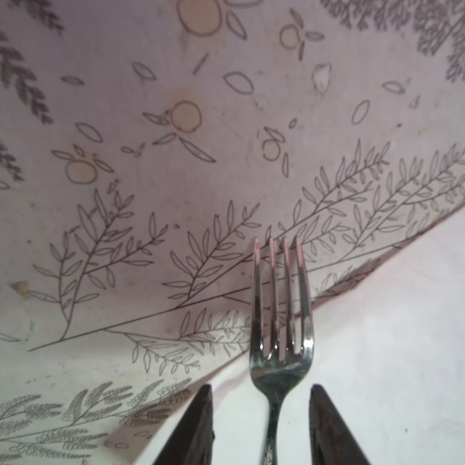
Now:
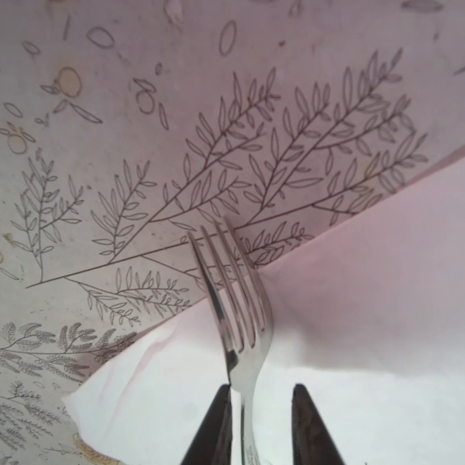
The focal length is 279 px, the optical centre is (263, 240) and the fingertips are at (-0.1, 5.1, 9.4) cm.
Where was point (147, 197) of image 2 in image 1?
[247, 237]
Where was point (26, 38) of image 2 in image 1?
[140, 60]
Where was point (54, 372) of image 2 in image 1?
[43, 455]
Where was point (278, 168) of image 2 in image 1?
[374, 216]
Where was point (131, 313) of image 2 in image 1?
[191, 358]
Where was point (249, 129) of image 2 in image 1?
[360, 184]
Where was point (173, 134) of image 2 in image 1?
[291, 182]
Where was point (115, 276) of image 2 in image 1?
[182, 320]
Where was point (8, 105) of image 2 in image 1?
[83, 126]
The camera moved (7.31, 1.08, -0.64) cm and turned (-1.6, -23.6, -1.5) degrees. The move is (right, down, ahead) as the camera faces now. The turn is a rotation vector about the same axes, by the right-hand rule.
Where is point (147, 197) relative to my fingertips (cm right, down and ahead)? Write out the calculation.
Same point in image 1: (247, 237)
Lens distortion: small
Without the rotation = (247, 237) rotated by (1.6, 23.6, 1.5) degrees = (367, 230)
Shift in x = 367 - 147 = 220 px
Pixels from centre = 367 - 263 = 104 px
Depth = (focal length * move right - pixels from centre * move ahead) / shift = (279 * 7.31 - 104 * (-0.64)) / 220 = (2039.49 - (-66.56)) / 220 = 2106.05 / 220 = 9.6 cm
Right of the camera = (x - centre x) * depth / focal length = (147 - 263) * 9.6 / 279 = -4.0 cm
Down from the camera = (y - centre y) * depth / focal length = (197 - 240) * 9.6 / 279 = -1.5 cm
Offset = (right, down, depth) - fingertips = (-4.0, -1.5, 9.6) - (-0.1, 5.1, 9.4) = (-3.9, -6.6, 0.2) cm
Between the fingers? no
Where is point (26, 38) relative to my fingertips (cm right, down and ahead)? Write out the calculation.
Same point in image 1: (140, 60)
Lens distortion: small
Without the rotation = (140, 60) rotated by (1.6, 23.6, 1.5) degrees = (265, 63)
Shift in x = 265 - 26 = 239 px
Pixels from centre = 265 - 263 = 2 px
Depth = (focal length * move right - pixels from centre * move ahead) / shift = (279 * 7.31 - 2 * (-0.64)) / 239 = (2039.49 - (-1.28)) / 239 = 2040.77 / 239 = 8.5 cm
Right of the camera: about -7.2 cm
Down from the camera: about -5.8 cm
Offset = (right, down, depth) - fingertips = (-7.2, -5.8, 8.5) - (-0.1, 5.1, 9.4) = (-7.1, -10.9, -0.9) cm
Between the fingers? no
